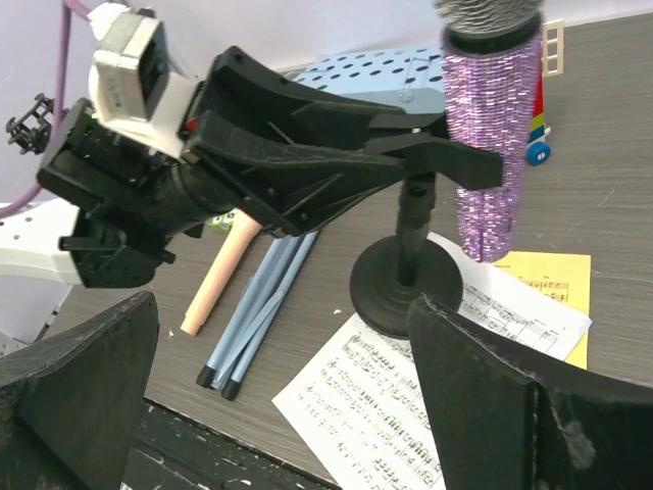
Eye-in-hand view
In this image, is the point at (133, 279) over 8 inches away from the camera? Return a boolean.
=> True
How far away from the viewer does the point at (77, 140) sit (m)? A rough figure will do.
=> Approx. 0.27 metres.
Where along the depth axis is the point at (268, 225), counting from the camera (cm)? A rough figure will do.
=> Approx. 29 centimetres.
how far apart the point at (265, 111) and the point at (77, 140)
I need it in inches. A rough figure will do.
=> Approx. 5 inches.
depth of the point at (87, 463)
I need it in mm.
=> Approx. 92 millimetres.
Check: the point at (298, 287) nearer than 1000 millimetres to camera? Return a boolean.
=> True
